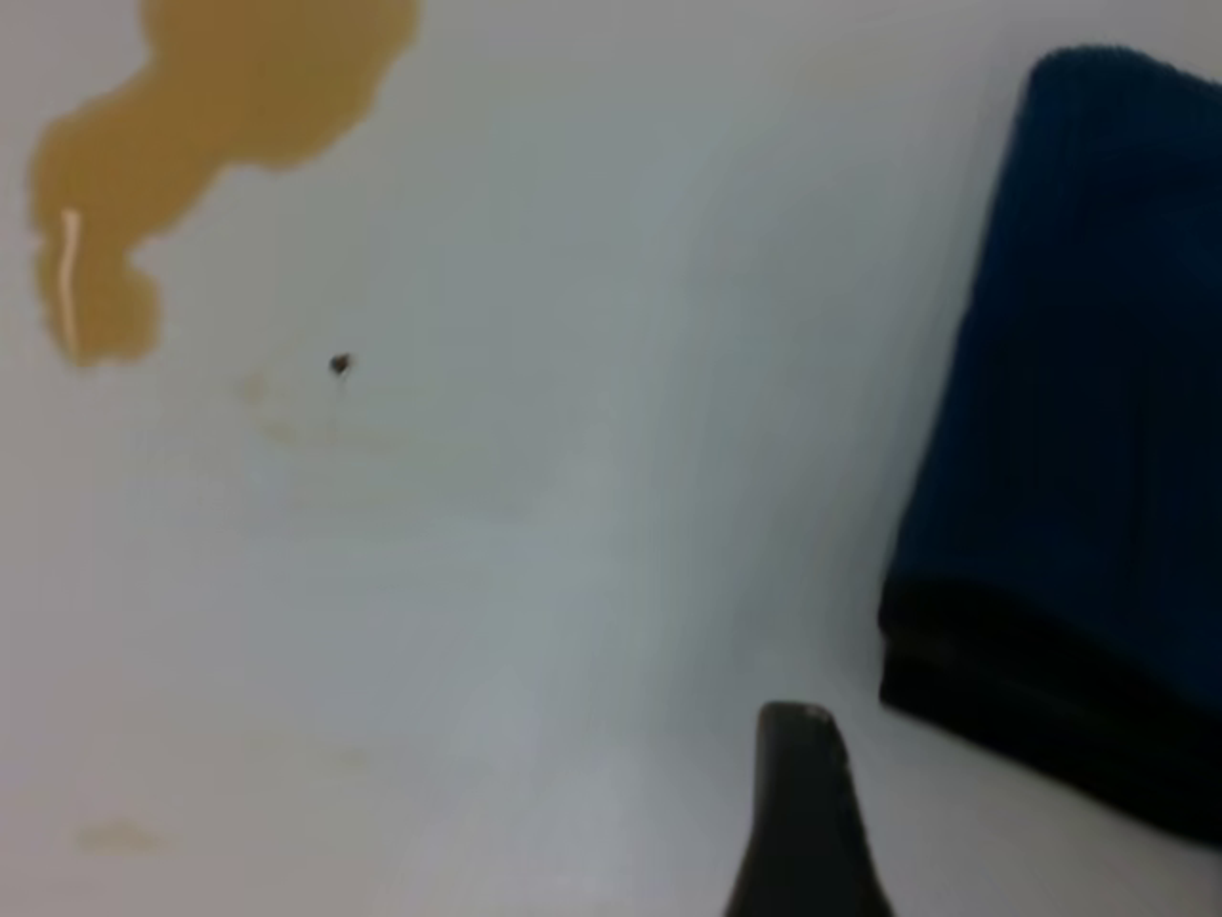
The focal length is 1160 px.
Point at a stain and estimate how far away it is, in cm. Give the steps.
Position in the image: (111, 839)
Opposite edges: (77, 836), (161, 836)
Span in pixels = 161 - 77 = 84 px
Real span ≈ 1.7 cm
Distance = focal length × real span / span in pixels = 1160 × 1.7 / 84 = 23.5 cm
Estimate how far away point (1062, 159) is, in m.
0.215
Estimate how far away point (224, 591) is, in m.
0.232
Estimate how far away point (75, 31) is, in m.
0.244
